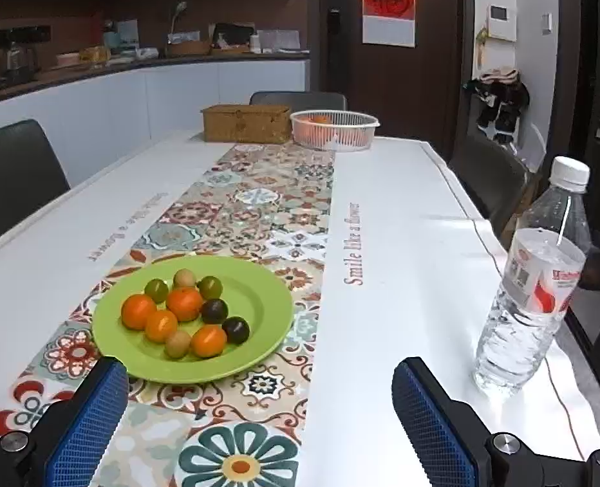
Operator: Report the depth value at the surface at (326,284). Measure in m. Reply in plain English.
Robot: The distance between the lens and the surface at (326,284) is 0.497m.
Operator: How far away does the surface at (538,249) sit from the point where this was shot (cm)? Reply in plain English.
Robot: From the lens, the surface at (538,249) is about 26.8cm away.
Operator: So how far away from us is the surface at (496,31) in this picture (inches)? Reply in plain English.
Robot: The surface at (496,31) lies at roughly 74.6in from the camera.
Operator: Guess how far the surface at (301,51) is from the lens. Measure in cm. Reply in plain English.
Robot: Along the camera's viewing axis, the surface at (301,51) is 207.2cm out.
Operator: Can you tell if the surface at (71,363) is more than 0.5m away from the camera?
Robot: Nope
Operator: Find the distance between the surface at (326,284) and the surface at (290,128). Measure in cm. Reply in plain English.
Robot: From the surface at (326,284) to the surface at (290,128) it is 76.1cm.
